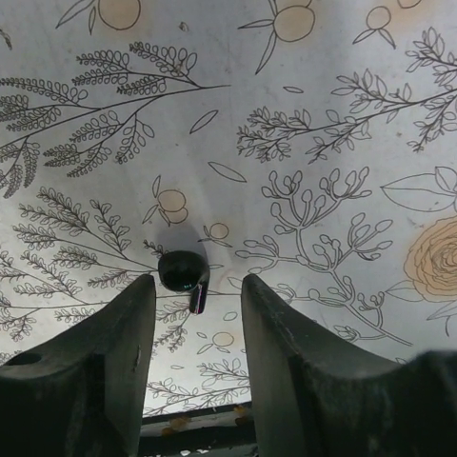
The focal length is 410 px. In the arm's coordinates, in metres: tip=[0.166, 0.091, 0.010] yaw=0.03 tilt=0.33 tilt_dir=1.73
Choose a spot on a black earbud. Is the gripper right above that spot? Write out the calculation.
Black earbud: at (183, 268)
Where the gripper would land: (198, 278)
Offset right in the image ≈ -0.006 m
Offset up in the image ≈ 0.003 m
Image right, in the arm's axes = (cos(yaw), sin(yaw)) = (cos(0.03), sin(0.03)) = (1.000, 0.030)
Image up, in the arm's axes = (-sin(yaw), cos(yaw)) = (-0.030, 1.000)
Move = offset right × image right + offset up × image up = -0.006 × (1.000, 0.030) + 0.003 × (-0.030, 1.000) = (-0.006, 0.003) m
Goal = tip + move = (0.166, 0.091) + (-0.006, 0.003) = (0.160, 0.094) m
Length of the move = √((-0.006)² + 0.003²) = 0.007 m
Lined up (within 0.02 m)? 0.007 < 0.02, so yes
